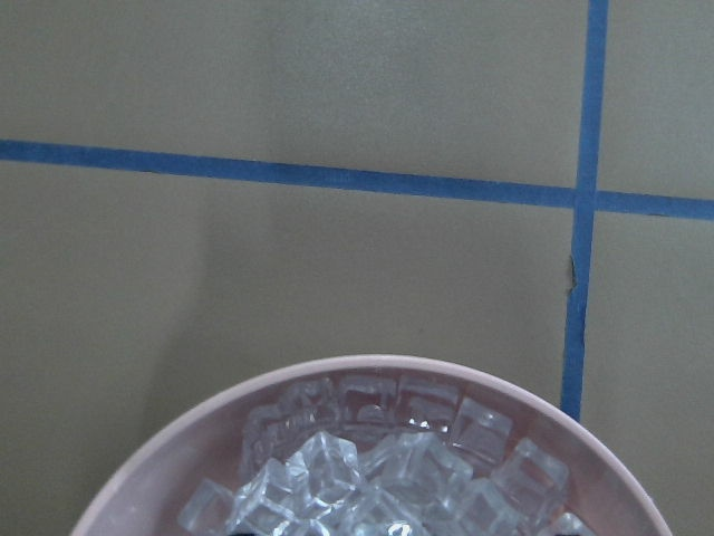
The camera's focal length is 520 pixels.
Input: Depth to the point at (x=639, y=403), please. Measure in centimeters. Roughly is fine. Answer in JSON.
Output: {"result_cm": 25}
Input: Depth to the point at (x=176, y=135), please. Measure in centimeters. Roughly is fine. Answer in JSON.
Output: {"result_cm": 25}
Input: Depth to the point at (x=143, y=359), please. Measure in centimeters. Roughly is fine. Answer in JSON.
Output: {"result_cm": 25}
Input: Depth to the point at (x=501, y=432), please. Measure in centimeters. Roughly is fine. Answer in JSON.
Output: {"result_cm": 20}
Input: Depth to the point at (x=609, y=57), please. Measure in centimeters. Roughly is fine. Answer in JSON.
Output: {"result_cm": 26}
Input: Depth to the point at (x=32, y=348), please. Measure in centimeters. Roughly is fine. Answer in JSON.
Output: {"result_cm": 24}
